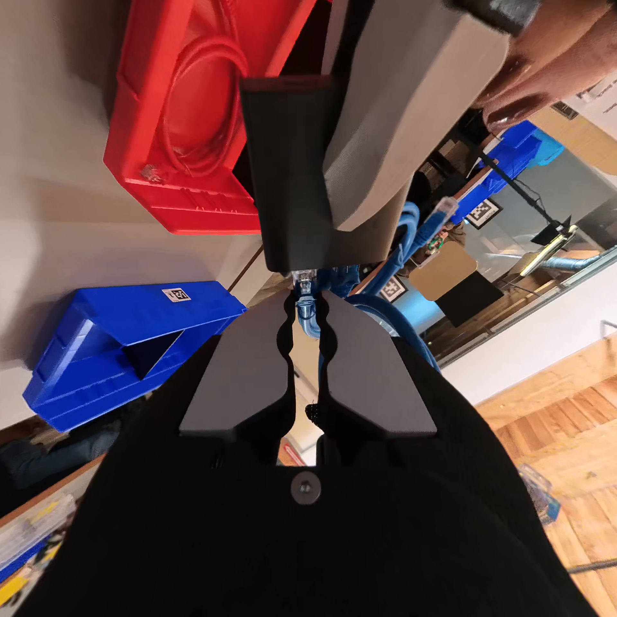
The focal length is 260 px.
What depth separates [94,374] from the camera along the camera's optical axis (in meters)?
0.45

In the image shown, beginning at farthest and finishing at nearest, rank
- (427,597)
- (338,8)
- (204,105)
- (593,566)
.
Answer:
(593,566) > (204,105) > (338,8) > (427,597)

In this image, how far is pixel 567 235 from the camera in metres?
1.27

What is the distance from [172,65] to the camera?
0.17 m

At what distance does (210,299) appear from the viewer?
1.621ft

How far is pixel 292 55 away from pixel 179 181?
0.17 metres

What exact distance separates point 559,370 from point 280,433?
4411 mm

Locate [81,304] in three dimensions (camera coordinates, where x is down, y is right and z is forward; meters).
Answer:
(-0.004, -0.269, 0.306)

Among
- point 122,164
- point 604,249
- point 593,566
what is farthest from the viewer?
point 604,249

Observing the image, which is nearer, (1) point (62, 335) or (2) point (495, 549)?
(2) point (495, 549)

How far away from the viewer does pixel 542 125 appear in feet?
1.26

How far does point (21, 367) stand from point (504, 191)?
4.17 m

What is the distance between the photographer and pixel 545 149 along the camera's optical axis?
1600mm

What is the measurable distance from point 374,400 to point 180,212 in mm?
231

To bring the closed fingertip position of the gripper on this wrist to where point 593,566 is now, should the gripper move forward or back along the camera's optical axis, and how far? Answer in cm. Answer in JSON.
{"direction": "forward", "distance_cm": 167.5}

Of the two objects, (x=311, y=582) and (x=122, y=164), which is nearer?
(x=311, y=582)

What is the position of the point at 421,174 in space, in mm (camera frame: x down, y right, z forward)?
(-906, 769, 1756)

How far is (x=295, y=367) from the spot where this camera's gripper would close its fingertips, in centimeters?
487.2

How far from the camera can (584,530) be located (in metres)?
2.05

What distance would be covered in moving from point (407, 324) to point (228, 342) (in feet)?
0.26

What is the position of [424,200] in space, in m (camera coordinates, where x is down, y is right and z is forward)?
(-0.674, 0.724, 1.618)

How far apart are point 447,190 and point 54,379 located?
1819 mm

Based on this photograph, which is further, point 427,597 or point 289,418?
point 289,418

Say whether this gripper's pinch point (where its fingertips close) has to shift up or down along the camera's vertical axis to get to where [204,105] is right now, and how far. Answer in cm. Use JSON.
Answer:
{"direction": "up", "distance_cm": 18.8}

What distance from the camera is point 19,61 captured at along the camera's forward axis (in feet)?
0.52

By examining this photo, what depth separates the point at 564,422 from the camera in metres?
2.92

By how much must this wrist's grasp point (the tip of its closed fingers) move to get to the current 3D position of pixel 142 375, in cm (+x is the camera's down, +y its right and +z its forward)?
(13.5, -31.6, 34.8)
